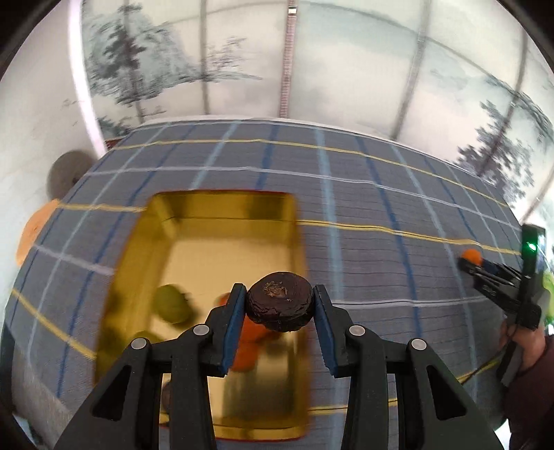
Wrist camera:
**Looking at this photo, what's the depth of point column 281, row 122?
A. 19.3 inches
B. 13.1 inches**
A

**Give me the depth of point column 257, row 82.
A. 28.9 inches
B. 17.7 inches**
A

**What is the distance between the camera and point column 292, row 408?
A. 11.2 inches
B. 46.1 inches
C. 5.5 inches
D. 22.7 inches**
C

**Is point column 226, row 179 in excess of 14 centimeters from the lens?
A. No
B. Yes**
B

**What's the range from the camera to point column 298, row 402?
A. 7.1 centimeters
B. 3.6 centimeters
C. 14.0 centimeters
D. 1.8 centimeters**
C

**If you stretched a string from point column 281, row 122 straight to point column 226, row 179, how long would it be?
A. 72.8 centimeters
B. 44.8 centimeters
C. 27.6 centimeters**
C

